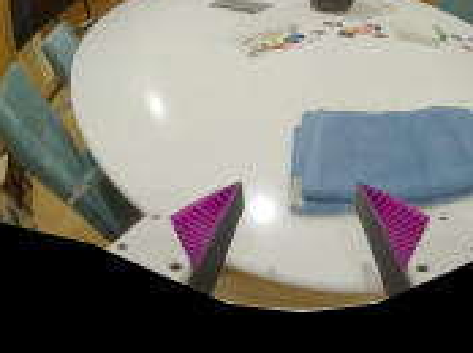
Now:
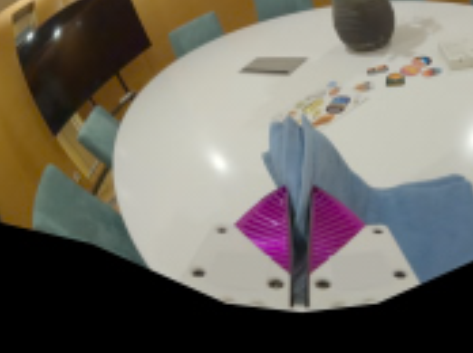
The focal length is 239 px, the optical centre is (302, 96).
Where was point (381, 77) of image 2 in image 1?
[335, 29]
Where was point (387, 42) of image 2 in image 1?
[347, 8]
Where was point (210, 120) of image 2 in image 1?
[175, 37]
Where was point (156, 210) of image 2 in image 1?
[110, 103]
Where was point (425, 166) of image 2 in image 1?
[360, 90]
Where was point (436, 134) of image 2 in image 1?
[373, 73]
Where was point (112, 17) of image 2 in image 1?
out of view
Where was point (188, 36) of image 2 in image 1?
out of view
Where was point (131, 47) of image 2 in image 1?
out of view
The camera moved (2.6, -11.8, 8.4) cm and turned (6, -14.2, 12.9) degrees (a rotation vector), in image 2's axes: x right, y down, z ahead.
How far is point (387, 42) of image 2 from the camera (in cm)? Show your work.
In image 1: (347, 8)
Lens distortion: too large to triangulate
Depth ≈ 71.8 cm
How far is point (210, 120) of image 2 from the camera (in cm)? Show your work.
In image 1: (175, 37)
Lens distortion: too large to triangulate
Depth ≈ 72.0 cm
